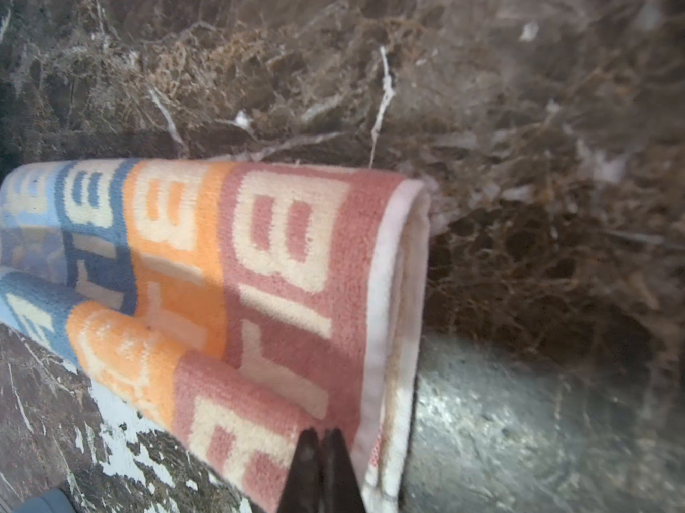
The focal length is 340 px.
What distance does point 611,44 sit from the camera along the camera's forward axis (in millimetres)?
87

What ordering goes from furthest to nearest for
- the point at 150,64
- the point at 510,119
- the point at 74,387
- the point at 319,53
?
the point at 74,387 > the point at 150,64 > the point at 319,53 > the point at 510,119

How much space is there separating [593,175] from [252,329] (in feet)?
0.371

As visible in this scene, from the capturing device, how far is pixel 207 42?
0.145 m

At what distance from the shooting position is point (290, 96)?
0.130 m

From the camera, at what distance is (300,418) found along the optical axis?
0.095m

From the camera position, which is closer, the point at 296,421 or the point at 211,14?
the point at 296,421

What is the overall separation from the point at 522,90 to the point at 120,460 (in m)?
0.334

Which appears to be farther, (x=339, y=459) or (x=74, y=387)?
(x=74, y=387)

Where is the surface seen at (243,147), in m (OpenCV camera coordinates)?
(-0.043, -0.044, 0.145)

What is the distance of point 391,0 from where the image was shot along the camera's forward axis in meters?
0.108

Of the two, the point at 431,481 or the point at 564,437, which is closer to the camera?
the point at 564,437

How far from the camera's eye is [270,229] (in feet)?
0.361

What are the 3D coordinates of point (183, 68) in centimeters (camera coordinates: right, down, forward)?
(-7.4, -8.2, 15.3)

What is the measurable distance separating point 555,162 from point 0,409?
0.599 meters

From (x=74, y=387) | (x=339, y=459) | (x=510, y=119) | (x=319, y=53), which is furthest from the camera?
(x=74, y=387)

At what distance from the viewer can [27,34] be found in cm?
21.5

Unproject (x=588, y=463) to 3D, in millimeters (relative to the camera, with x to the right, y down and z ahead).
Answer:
(72, 57, 106)

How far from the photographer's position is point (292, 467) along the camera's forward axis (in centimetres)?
7.7

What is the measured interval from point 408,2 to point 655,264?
0.096 meters

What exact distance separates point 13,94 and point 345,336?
312 mm

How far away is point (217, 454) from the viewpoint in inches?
4.15

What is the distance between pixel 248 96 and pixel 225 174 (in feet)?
0.130
